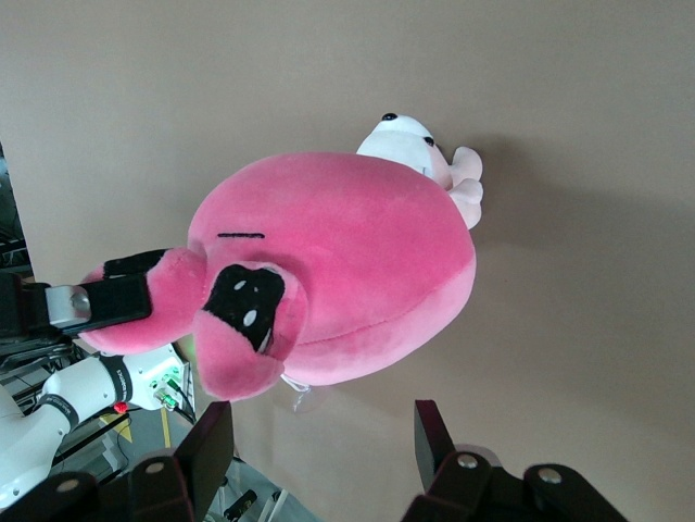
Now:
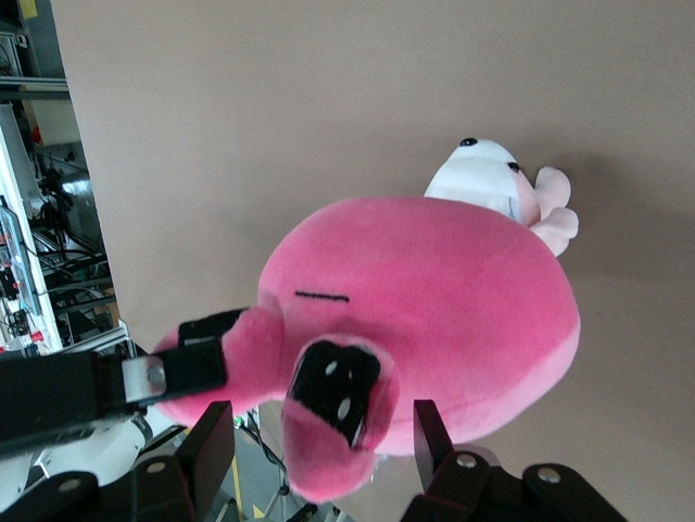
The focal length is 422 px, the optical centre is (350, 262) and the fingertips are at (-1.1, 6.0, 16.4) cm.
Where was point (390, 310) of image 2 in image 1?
[299, 243]
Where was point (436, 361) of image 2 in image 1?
[340, 287]
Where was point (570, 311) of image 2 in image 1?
[465, 249]
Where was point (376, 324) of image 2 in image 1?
[286, 256]
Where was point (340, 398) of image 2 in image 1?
[247, 309]
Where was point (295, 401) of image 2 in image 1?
[206, 311]
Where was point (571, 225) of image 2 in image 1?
[476, 192]
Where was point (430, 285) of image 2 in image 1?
[336, 222]
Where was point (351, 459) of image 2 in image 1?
[256, 361]
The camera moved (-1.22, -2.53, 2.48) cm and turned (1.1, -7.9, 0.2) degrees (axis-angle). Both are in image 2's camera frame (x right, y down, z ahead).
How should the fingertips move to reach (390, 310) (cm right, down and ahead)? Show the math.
Match in image 1: (299, 243)
Lens distortion: small
With the camera's turn undone = (299, 243) rotated by (-1.1, 7.9, -0.2) degrees = (357, 251)
Disparity in y = 251 - 310 = -59 px
Pixels from centre = 251 - 262 = -11 px
Depth = (focal length * move down - pixels from centre * move ahead) / disparity = (422 * (-2.53) - (-11) * 2.48) / (-59) = (-1067.66 - (-27.28)) / (-59) = -1040.38 / (-59) = 17.6 cm
Right of the camera = (x - centre x) * depth / focal length = (390 - 350) * 17.6 / 422 = 1.7 cm
Down from the camera = (y - centre y) * depth / focal length = (310 - 262) * 17.6 / 422 = 2.0 cm
From the fingertips = (right, down, depth) - fingertips = (1.7, 2.0, 17.6) - (-1.1, 6.0, 16.4) = (2.8, -4.0, 1.2) cm
Between the fingers? no
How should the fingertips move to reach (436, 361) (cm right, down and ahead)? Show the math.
Match in image 1: (340, 287)
Lens distortion: small
With the camera's turn undone = (340, 287) rotated by (-1.1, 7.9, -0.2) degrees = (399, 295)
Disparity in y = 295 - 361 = -66 px
Pixels from centre = 295 - 262 = 33 px
Depth = (focal length * move down - pixels from centre * move ahead) / disparity = (422 * (-2.53) - 33 * 2.48) / (-66) = (-1067.66 - 81.84) / (-66) = -1149.5 / (-66) = 17.4 cm
Right of the camera = (x - centre x) * depth / focal length = (436 - 350) * 17.4 / 422 = 3.5 cm
Down from the camera = (y - centre y) * depth / focal length = (361 - 262) * 17.4 / 422 = 4.1 cm
From the fingertips = (right, down, depth) - fingertips = (3.5, 4.1, 17.4) - (-1.1, 6.0, 16.4) = (4.6, -1.9, 1.0) cm
Between the fingers? maybe
